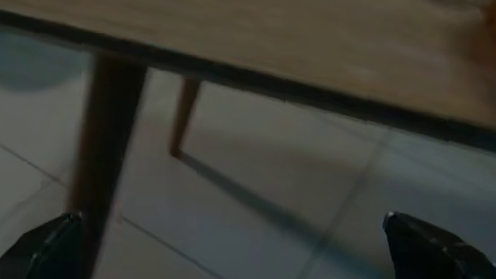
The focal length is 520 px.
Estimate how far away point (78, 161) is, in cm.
46.6
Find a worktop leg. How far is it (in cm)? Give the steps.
Pixel: (111, 105)
Endpoints: (77, 165), (119, 175)
Apparent size = sqrt((119 - 77)^2 + (175 - 165)^2) = 43 px
Physical size: about 3.8 cm
Depth = focal length * physical size / apparent size = 520 * 3.8 / 43 = 46.0 cm
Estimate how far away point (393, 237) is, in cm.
12.2
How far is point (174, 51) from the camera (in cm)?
23.9
